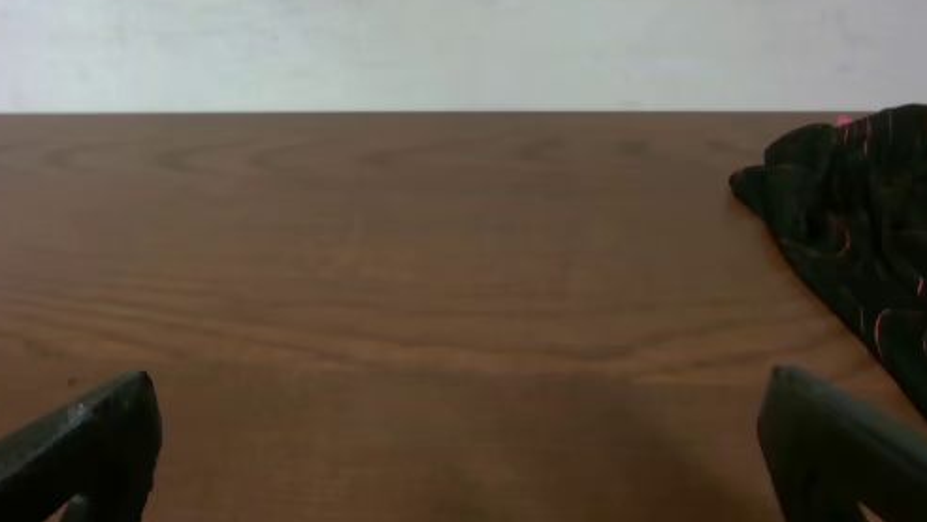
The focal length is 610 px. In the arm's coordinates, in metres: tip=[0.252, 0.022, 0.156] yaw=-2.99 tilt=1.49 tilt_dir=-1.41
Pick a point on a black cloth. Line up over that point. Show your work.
Black cloth: at (905, 200)
Going straight down, the gripper lands: below the picture
Gap right in the picture ~ 0.300 m
Gap up in the picture ~ 0.300 m
Picture right, in the arm's axes = (cos(yaw), sin(yaw)) = (cos(-2.99), sin(-2.99)) = (-0.989, -0.151)
Picture up, in the arm's axes = (-sin(yaw), cos(yaw)) = (0.151, -0.989)
Move = gap right * picture right + gap up * picture up = 0.300 * (-0.989, -0.151) + 0.300 * (0.151, -0.989) = (-0.251, -0.342) m
Goal = tip + move = (0.252, 0.022) + (-0.251, -0.342) = (0.001, -0.320) m
Distance to move = sqrt((-0.251)**2 + (-0.342)**2) = 0.424 m
Lined up before moving (within 0.02 m)? 0.424 >= 0.02, so no
